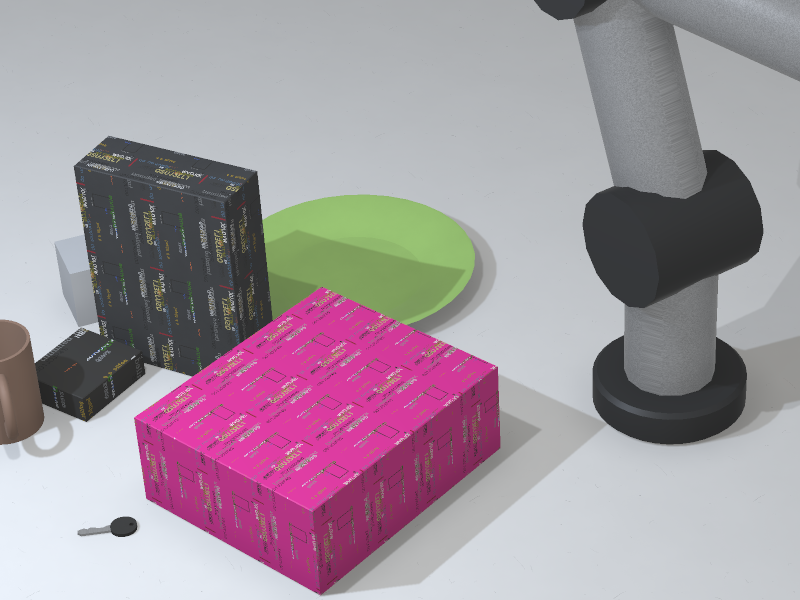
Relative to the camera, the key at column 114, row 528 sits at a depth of 6.4 feet.
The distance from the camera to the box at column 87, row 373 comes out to 6.9 feet.
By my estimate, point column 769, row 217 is 7.5 feet from the camera.
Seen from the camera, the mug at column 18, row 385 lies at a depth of 6.7 feet.
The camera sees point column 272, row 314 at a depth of 7.1 feet.
